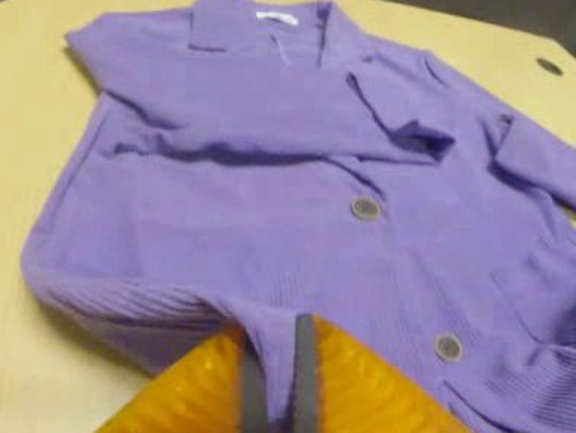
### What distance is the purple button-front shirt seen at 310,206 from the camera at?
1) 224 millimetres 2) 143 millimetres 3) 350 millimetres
3) 350 millimetres

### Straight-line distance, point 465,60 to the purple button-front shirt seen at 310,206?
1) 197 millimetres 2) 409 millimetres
2) 409 millimetres

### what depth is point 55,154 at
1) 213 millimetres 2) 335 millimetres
2) 335 millimetres

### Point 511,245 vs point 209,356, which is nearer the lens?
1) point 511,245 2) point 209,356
2) point 209,356

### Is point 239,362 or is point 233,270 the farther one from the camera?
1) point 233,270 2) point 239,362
1) point 233,270

